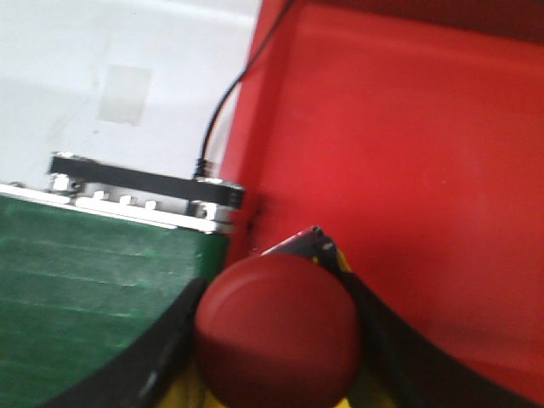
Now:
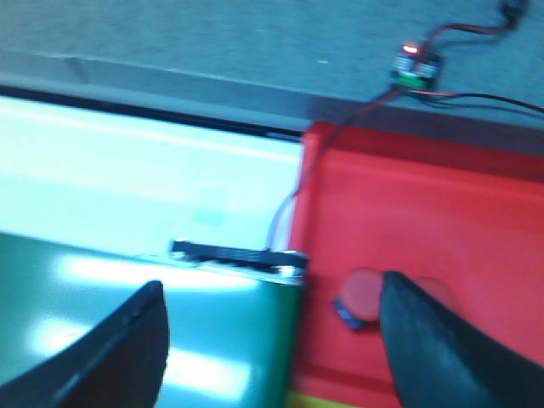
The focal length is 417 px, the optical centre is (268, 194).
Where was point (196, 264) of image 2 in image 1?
[74, 200]
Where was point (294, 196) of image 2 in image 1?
[239, 82]
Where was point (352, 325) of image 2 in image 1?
hidden
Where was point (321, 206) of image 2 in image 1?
[284, 95]
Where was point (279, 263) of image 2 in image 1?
[198, 198]
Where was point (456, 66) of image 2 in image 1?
out of view
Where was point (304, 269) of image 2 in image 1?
[234, 207]
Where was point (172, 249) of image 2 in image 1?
[50, 170]
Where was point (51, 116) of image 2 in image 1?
out of view
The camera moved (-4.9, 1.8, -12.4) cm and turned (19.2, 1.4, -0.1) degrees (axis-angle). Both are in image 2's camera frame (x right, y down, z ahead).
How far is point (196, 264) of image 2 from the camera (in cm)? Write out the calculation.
Match in image 1: (74, 200)
Lens distortion: small
Without the rotation = (74, 200) rotated by (-19.2, -1.4, 0.1) degrees = (48, 347)
Parallax in x = 48 - 196 = -148 px
Pixels from centre = 48 - 268 = -220 px
Depth = (focal length × move right - pixels from centre × move ahead) / parallax = (417 × (-4.9) - (-220) × (-12.4)) / (-148) = (-2043.3 - 2728) / (-148) = -4771.3 / (-148) = 32.2 cm
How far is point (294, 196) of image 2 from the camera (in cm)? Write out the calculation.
Match in image 1: (239, 82)
Lens distortion: small
Without the rotation = (239, 82) rotated by (-19.2, -1.4, 0.1) degrees = (230, 224)
Parallax in x = 230 - 294 = -64 px
Pixels from centre = 230 - 268 = -38 px
Depth = (focal length × move right - pixels from centre × move ahead) / parallax = (417 × (-4.9) - (-38) × (-12.4)) / (-64) = (-2043.3 - 471.2) / (-64) = -2514.5 / (-64) = 39.3 cm
